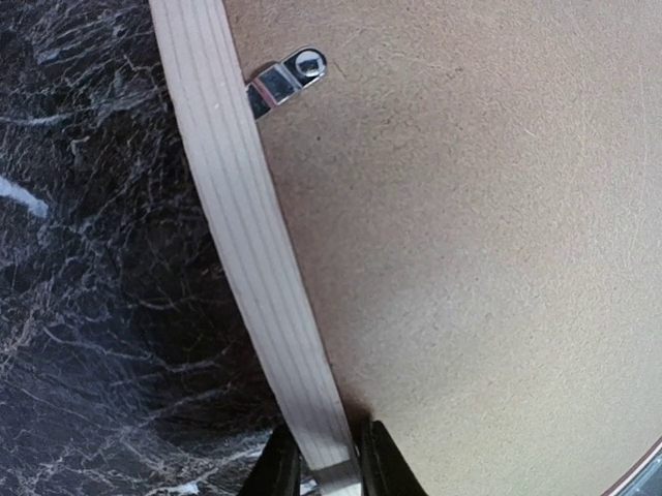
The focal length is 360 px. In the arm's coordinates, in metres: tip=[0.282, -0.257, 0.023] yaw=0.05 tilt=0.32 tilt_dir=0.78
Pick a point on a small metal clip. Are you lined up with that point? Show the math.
Small metal clip: at (295, 72)
Where the gripper would land: (330, 437)
Offset right in the image ≈ -0.005 m
Offset up in the image ≈ 0.096 m
Image right, in the arm's axes = (cos(yaw), sin(yaw)) = (cos(0.05), sin(0.05)) = (0.999, 0.050)
Image up, in the arm's axes = (-sin(yaw), cos(yaw)) = (-0.050, 0.999)
Move = offset right * image right + offset up * image up = -0.005 * (0.999, 0.050) + 0.096 * (-0.050, 0.999) = (-0.010, 0.096) m
Goal = tip + move = (0.282, -0.257) + (-0.010, 0.096) = (0.272, -0.161) m
Distance to move = sqrt((-0.010)^2 + 0.096^2) = 0.097 m
Lined up (within 0.02 m)? 0.097 >= 0.02, so no
